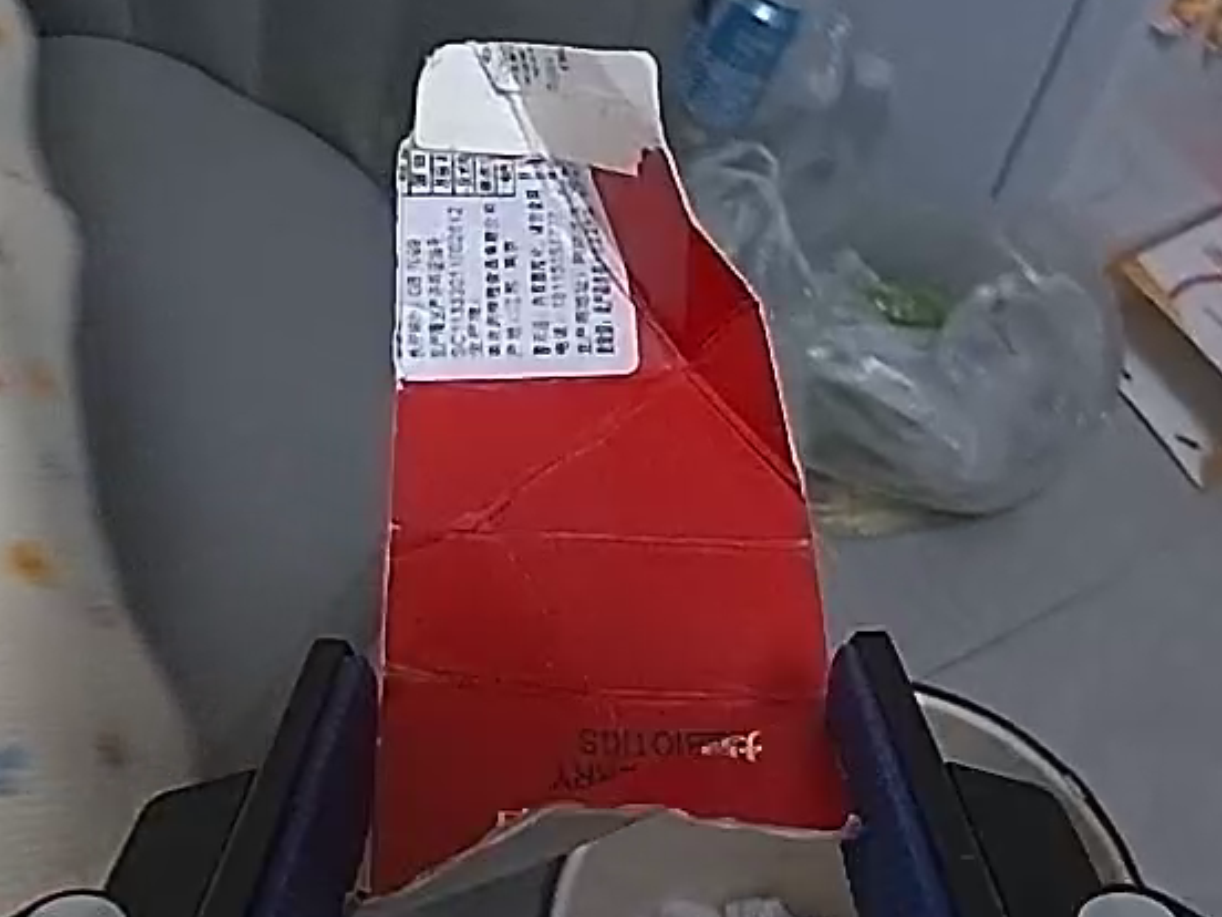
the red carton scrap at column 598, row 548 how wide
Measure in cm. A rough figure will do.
4 cm
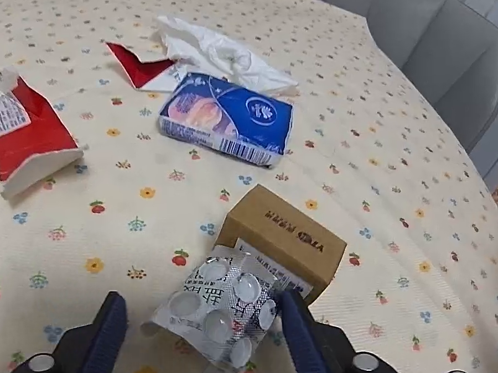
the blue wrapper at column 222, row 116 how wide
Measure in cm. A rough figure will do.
7 cm
